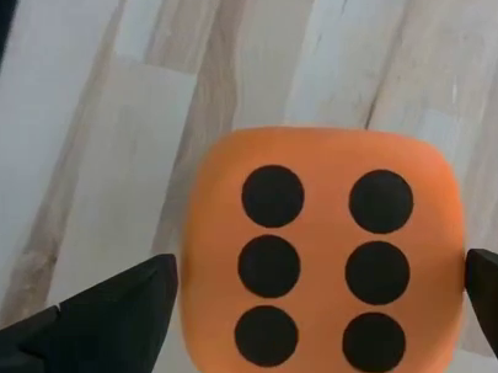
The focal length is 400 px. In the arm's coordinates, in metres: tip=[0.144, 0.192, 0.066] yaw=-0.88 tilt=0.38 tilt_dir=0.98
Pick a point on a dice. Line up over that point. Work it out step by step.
Dice: pixel (319, 272)
Where the gripper would land: (331, 273)
Offset right in the image: about -0.004 m
Offset up in the image: about 0.000 m
Image right, in the arm's axes = (cos(yaw), sin(yaw)) = (cos(-0.88), sin(-0.88)) = (0.637, -0.771)
Image up, in the arm's axes = (-sin(yaw), cos(yaw)) = (0.771, 0.637)
Move = offset right * image right + offset up * image up = -0.004 * (0.637, -0.771) + 0.000 * (0.771, 0.637) = (-0.003, 0.003) m
Goal = tip + move = (0.144, 0.192) + (-0.003, 0.003) = (0.141, 0.195) m
Distance to move = sqrt((-0.003)^2 + 0.003^2) = 0.004 m
Lined up before moving (within 0.02 m)? 0.004 < 0.02, so yes
